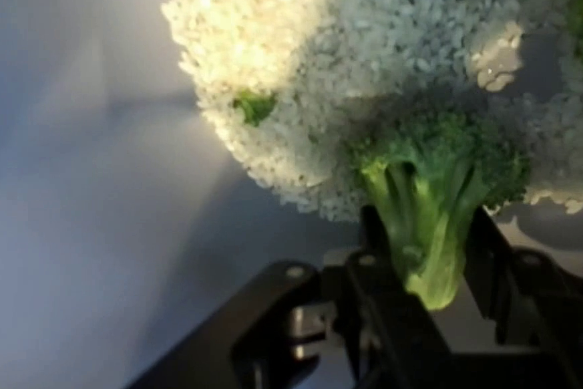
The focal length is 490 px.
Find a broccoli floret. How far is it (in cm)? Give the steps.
Pixel: (251, 102)
Opposite edges: (242, 91), (267, 116)
Span in pixels = sqrt((267 - 242)**2 + (116 - 91)**2) = 35 px
Actual span ~ 1.2 cm
Depth = focal length * actual span / span in pixels = 490 * 1.2 / 35 = 16.8 cm
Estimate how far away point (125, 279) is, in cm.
12.2
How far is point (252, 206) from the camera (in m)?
0.169
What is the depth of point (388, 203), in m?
0.149
